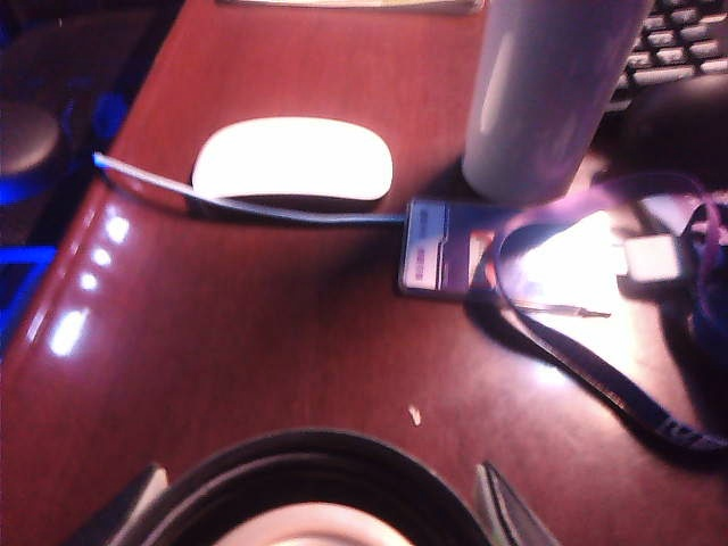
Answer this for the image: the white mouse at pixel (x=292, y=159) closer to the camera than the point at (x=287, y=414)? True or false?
false

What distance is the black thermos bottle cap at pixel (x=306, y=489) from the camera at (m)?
0.085 m or so.

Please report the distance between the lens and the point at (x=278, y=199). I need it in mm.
It's 282 mm away.

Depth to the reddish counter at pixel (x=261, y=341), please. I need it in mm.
Approximately 240 mm.

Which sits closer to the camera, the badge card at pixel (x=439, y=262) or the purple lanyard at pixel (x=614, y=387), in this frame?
The purple lanyard is closest.

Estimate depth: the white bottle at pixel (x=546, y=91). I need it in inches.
I'd estimate 9.1 in.

